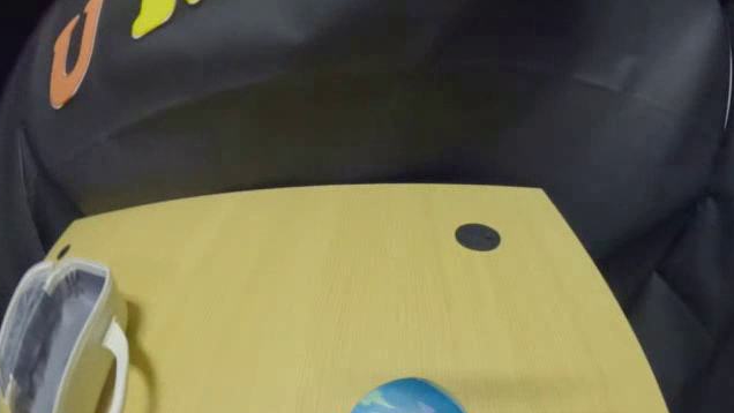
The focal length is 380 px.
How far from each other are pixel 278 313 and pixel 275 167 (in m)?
0.359

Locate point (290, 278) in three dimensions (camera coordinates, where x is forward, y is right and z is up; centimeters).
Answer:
(39.0, -8.2, -8.3)

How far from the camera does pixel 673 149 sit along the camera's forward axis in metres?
0.548

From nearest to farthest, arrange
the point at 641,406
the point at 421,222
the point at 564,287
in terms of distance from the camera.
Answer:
1. the point at 641,406
2. the point at 564,287
3. the point at 421,222

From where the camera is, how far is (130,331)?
0.335 m

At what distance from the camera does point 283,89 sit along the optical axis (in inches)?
22.34

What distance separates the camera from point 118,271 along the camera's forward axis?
435 mm

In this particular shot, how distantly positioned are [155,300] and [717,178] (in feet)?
3.189

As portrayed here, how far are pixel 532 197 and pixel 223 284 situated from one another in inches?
17.45

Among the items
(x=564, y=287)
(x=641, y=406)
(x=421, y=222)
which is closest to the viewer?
(x=641, y=406)

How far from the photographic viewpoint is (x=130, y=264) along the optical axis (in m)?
0.444

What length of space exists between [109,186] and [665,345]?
128.2 cm

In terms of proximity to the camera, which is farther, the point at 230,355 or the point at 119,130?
the point at 119,130

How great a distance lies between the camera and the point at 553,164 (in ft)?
1.971

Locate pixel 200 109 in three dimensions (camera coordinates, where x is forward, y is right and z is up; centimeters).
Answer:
(58.6, -27.9, 20.4)

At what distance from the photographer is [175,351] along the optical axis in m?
0.308

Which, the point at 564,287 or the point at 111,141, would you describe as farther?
the point at 111,141

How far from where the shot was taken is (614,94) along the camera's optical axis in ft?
1.695

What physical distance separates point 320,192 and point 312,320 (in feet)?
0.876

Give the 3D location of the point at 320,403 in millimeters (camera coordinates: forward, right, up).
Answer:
(254, -40, -168)

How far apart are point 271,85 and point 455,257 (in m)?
0.408

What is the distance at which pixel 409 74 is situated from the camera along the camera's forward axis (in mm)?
544

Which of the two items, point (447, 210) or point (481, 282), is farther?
point (447, 210)
